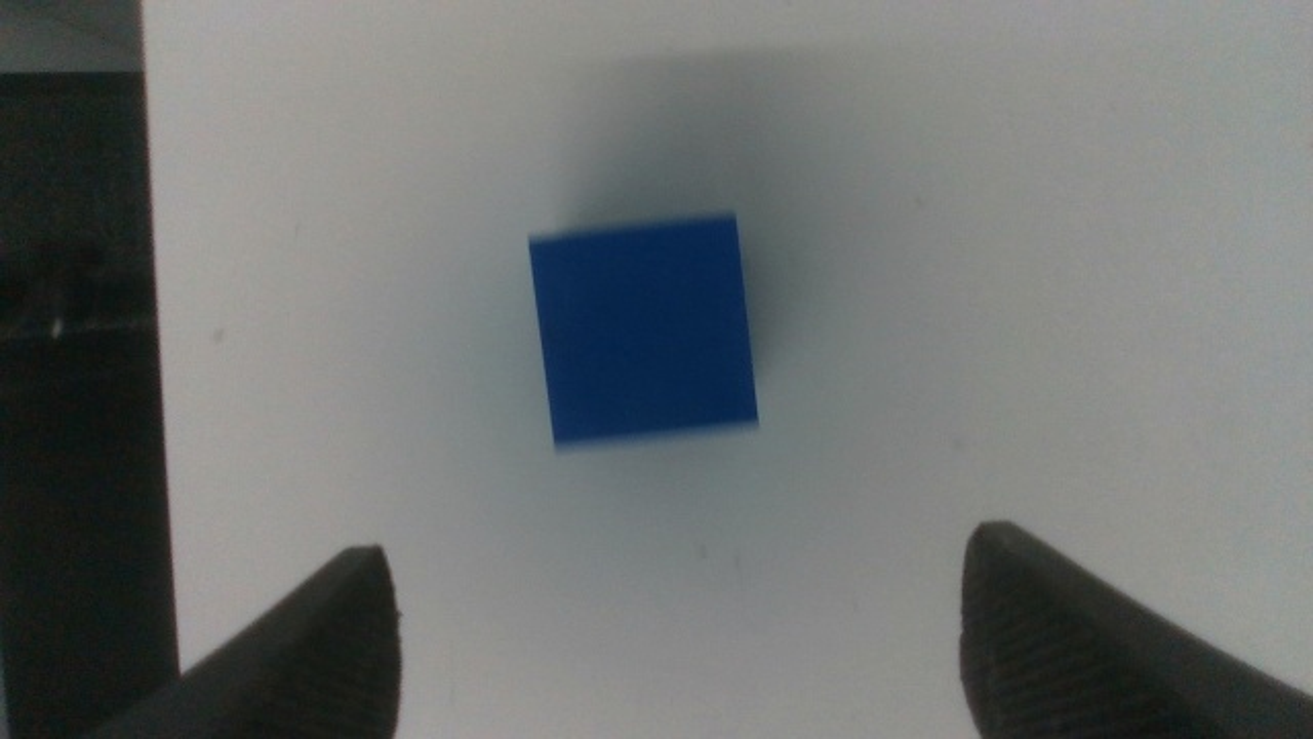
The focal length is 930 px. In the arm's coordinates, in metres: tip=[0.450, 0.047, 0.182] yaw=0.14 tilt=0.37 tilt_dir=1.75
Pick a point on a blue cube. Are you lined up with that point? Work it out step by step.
Blue cube: at (641, 284)
Where the gripper would land: (688, 466)
Offset right in the image ≈ -0.009 m
Offset up in the image ≈ 0.049 m
Image right, in the arm's axes = (cos(yaw), sin(yaw)) = (cos(0.14), sin(0.14)) = (0.990, 0.140)
Image up, in the arm's axes = (-sin(yaw), cos(yaw)) = (-0.140, 0.990)
Move = offset right × image right + offset up × image up = -0.009 × (0.990, 0.140) + 0.049 × (-0.140, 0.990) = (-0.016, 0.047) m
Target = tip + move = (0.450, 0.047) + (-0.016, 0.047) = (0.434, 0.094) m
Length of the move = √((-0.016)² + 0.047²) = 0.050 m
Lined up (within 0.02 m)? 0.050 ≥ 0.02, so no
